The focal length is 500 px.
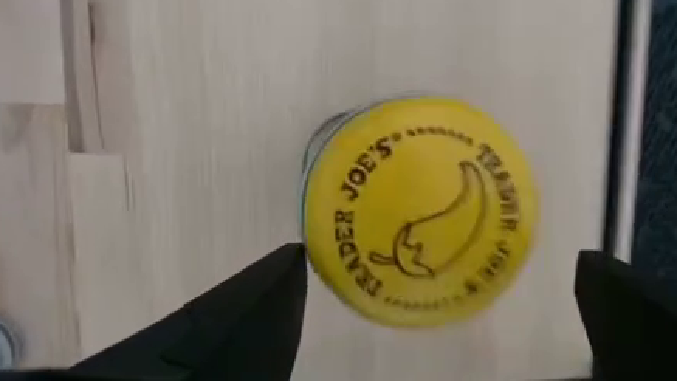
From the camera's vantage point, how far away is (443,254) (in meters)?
0.09

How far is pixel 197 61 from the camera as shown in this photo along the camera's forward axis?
0.20 metres

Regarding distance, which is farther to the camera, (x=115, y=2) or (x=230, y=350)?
(x=115, y=2)

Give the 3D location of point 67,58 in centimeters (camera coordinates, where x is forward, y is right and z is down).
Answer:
(33.6, -16.9, -8.4)

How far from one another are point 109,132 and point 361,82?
0.21 metres

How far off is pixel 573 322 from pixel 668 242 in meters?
0.40

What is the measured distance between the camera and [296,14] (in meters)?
0.20

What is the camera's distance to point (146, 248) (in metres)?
0.35

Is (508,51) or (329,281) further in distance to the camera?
(508,51)

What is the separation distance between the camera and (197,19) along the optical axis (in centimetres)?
19.5

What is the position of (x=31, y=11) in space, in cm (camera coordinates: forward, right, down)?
(33.1, -18.8, -11.1)

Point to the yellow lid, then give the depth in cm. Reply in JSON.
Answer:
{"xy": [420, 208], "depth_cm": 9.3}

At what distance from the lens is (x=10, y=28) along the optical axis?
0.33 meters

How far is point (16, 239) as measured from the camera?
35.1 centimetres

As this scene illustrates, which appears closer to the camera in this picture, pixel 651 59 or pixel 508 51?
pixel 508 51

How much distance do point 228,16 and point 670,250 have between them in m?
0.55

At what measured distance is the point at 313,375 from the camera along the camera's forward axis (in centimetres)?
21.6

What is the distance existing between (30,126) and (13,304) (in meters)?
0.12
